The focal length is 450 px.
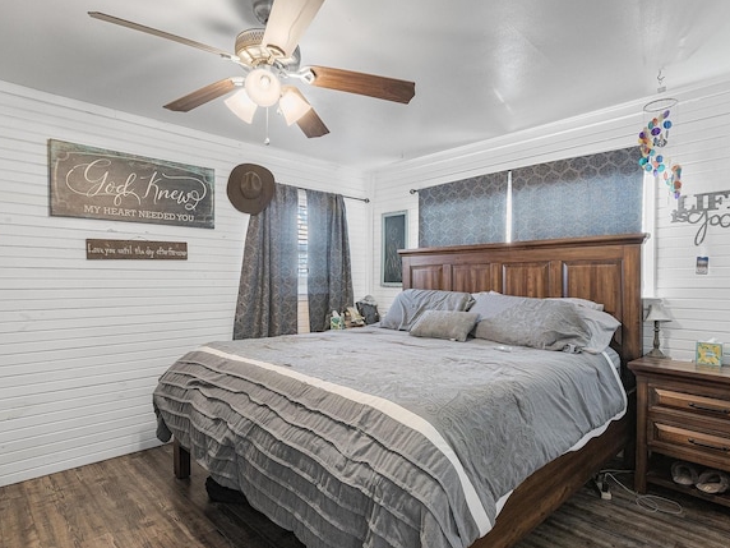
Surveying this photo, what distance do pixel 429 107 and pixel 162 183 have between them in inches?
85.1

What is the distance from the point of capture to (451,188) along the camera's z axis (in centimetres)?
430

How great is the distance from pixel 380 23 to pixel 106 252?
2488mm

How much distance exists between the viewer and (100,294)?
327 centimetres

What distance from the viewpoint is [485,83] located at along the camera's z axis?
2833 millimetres

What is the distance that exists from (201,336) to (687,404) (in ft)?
11.3

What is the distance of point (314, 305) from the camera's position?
4.54 metres

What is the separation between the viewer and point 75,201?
318 cm

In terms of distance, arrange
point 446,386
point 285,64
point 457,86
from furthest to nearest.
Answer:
point 457,86 > point 285,64 > point 446,386

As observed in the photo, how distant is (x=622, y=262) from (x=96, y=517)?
11.7 feet

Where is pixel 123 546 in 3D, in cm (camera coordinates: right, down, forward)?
(-118, 132, 217)

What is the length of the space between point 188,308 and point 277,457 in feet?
7.45

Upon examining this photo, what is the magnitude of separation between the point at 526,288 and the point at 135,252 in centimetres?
304

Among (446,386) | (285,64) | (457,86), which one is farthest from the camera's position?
(457,86)

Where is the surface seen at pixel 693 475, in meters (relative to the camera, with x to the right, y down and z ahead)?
(1.88, 1.15, 2.50)

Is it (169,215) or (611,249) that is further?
(169,215)

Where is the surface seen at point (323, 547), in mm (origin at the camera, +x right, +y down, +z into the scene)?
(-148, 978, 1583)

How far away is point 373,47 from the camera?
7.92ft

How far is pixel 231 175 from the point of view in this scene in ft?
13.1

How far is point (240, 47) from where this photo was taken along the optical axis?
6.59 ft

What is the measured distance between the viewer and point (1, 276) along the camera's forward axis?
9.46 feet

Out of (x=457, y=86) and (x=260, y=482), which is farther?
(x=457, y=86)

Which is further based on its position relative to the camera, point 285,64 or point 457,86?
point 457,86
